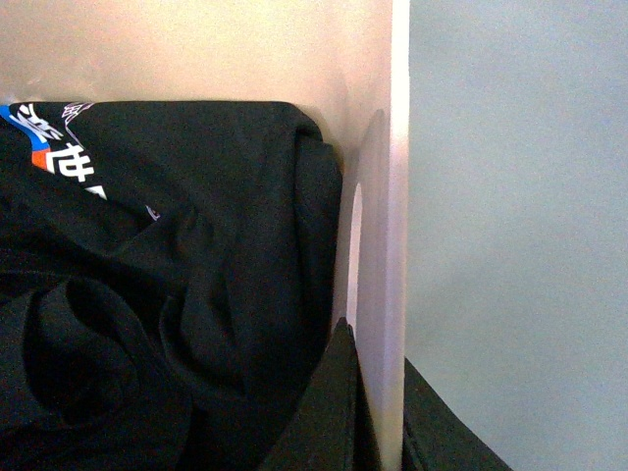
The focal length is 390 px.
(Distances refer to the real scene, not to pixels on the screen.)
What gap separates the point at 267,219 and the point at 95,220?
11.4cm

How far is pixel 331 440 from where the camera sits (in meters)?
0.062

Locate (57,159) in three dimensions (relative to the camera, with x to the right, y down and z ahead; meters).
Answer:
(-0.150, -0.047, 0.226)

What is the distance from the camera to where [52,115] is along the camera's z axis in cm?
21.9

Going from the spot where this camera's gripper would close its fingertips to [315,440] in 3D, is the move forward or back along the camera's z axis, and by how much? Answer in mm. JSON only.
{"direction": "back", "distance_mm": 38}

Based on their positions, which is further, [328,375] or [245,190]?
[245,190]

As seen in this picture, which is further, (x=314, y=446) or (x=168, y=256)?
(x=168, y=256)

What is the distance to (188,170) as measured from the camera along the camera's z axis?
0.659ft

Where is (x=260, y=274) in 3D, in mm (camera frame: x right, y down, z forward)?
(-23, 15, 169)

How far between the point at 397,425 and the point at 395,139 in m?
0.049

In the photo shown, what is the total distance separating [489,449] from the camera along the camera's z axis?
2.43 inches

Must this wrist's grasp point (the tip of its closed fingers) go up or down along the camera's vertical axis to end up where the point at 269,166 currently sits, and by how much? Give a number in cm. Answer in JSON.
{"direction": "up", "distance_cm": 5.7}

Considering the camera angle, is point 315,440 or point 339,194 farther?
point 339,194

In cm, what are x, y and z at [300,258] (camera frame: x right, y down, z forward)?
(-0.6, 0.8, 18.1)

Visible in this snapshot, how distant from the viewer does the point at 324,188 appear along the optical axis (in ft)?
0.589

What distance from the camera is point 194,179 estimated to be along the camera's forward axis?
0.200 meters

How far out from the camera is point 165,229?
207 mm

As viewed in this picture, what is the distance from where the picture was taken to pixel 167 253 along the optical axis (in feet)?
0.677

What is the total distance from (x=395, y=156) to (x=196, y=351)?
5.97 inches

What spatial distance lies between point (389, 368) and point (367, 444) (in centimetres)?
1.7

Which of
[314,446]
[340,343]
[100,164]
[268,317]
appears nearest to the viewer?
[314,446]

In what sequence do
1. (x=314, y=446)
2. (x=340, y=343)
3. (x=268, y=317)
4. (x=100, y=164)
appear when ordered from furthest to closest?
(x=100, y=164) → (x=268, y=317) → (x=340, y=343) → (x=314, y=446)

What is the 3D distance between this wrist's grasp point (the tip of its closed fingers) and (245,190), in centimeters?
11.3

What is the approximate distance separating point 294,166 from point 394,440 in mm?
135

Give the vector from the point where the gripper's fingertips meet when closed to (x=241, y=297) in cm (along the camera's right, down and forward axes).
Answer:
(-4.0, 0.3, 7.1)

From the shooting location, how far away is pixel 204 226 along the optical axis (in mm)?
203

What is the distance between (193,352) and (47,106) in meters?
0.164
